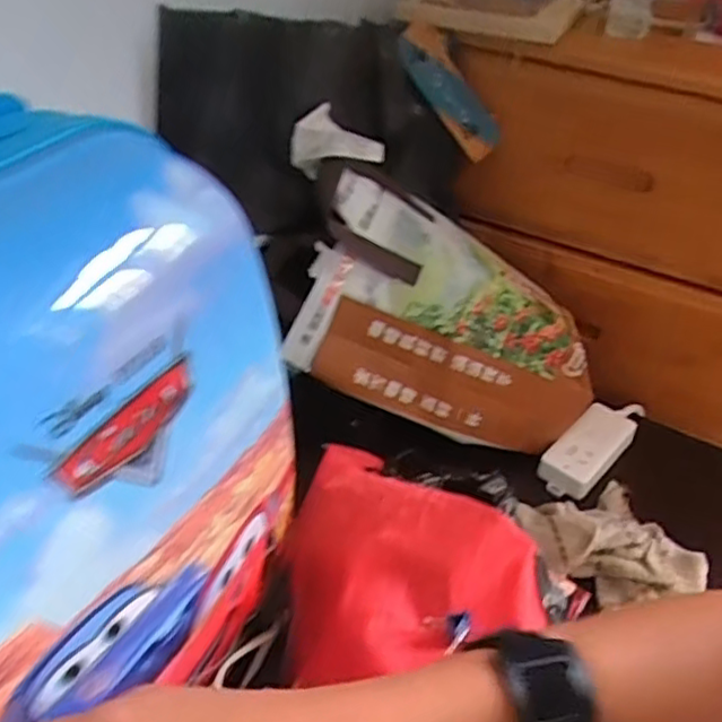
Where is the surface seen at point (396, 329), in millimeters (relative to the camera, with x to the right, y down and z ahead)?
(35, -32, 723)

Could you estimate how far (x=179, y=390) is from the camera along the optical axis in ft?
1.123

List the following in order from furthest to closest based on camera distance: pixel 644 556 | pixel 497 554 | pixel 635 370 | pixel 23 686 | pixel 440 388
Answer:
pixel 635 370
pixel 440 388
pixel 644 556
pixel 497 554
pixel 23 686

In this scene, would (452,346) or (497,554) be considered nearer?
(497,554)

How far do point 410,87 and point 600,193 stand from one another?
24.4 centimetres

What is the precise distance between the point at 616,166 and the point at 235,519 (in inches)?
22.78

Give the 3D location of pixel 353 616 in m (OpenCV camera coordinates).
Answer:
(-0.006, 0.180, 0.508)

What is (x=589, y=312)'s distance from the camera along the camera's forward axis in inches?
36.55

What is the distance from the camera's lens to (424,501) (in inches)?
21.54

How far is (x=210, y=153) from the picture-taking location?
0.636 metres

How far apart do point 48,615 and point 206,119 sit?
1.453 ft

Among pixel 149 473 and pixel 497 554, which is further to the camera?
pixel 497 554

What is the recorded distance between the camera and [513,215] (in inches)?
35.50

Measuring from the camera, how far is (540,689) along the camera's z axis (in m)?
0.275

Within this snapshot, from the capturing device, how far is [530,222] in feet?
2.951

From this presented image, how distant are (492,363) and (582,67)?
0.351 metres

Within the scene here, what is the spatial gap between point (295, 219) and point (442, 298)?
0.169m

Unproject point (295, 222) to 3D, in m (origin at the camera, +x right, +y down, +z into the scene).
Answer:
(-0.066, -0.141, 0.730)

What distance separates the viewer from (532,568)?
0.530 meters

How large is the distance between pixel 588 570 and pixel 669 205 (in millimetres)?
397

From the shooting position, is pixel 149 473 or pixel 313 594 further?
pixel 313 594

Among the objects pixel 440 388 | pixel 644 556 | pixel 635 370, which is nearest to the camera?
pixel 644 556

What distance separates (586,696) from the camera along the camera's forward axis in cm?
28.2
